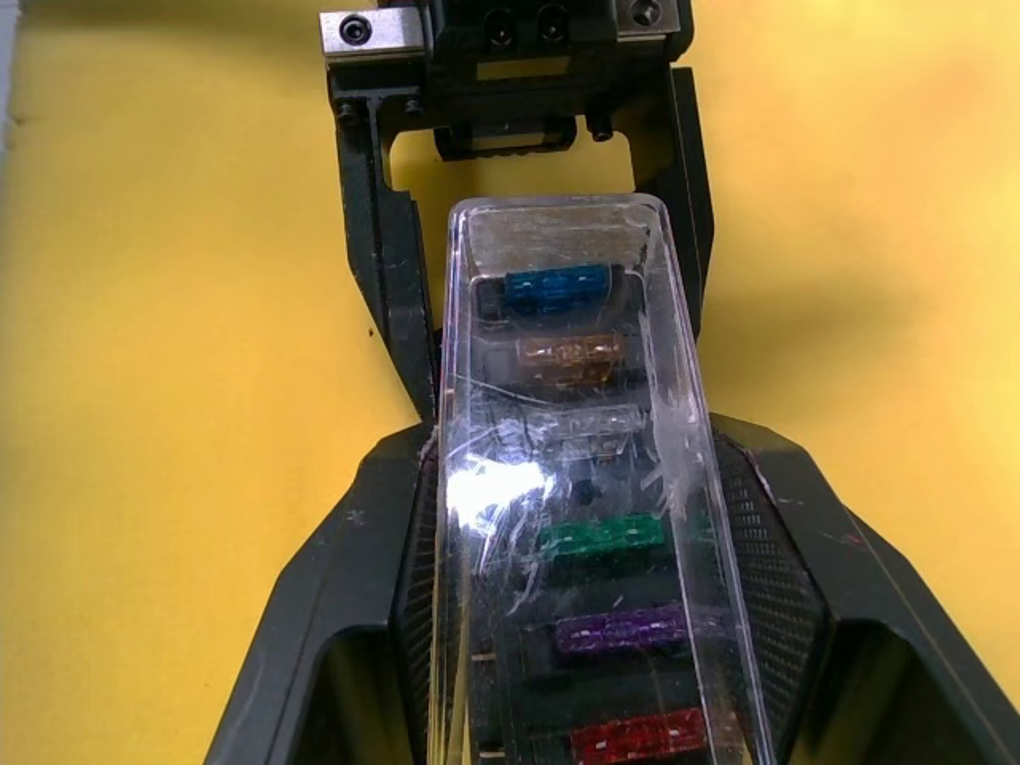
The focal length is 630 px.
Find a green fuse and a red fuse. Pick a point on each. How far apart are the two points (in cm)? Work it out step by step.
Green fuse: pixel (631, 533), depth: about 8.6 cm
Red fuse: pixel (657, 737), depth: about 7.4 cm
Difference across the image: about 2.1 cm
Depth difference = 8.6 - 7.4 = 1.2 cm
Distance = sqrt(difference across the image^2 + depth difference^2) = sqrt(2.1^2 + 1.2^2) = 2.4 cm
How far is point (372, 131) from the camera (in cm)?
12.8
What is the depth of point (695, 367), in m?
0.096
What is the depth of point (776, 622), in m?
0.066
